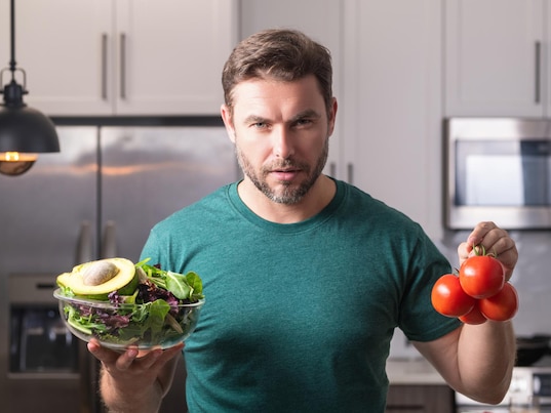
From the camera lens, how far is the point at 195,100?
3.68 m

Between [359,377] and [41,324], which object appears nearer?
[359,377]

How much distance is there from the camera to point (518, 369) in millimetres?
3649

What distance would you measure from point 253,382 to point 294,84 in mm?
568

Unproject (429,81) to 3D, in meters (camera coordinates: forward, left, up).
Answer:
(3.94, -0.63, 0.51)

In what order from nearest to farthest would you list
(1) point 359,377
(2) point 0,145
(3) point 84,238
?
(1) point 359,377, (2) point 0,145, (3) point 84,238

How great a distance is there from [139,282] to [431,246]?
2.15ft

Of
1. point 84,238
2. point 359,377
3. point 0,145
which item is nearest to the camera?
point 359,377

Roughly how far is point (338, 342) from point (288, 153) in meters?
0.38

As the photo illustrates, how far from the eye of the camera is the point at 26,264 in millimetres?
3607

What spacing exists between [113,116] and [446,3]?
142cm

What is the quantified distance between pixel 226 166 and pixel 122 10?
2.35 feet

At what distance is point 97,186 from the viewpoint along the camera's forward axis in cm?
360

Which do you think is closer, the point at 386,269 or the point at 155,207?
the point at 386,269

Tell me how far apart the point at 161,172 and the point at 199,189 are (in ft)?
0.51

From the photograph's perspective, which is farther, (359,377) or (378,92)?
(378,92)

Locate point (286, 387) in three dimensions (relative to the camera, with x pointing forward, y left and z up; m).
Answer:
(1.82, -0.02, -0.34)

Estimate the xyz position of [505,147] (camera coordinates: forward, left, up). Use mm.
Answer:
(3901, -932, 241)

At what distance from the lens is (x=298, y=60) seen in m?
1.79

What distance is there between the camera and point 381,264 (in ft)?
6.20

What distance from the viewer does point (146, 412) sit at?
73.4 inches

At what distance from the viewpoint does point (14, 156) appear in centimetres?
282

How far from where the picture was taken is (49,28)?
3.66m
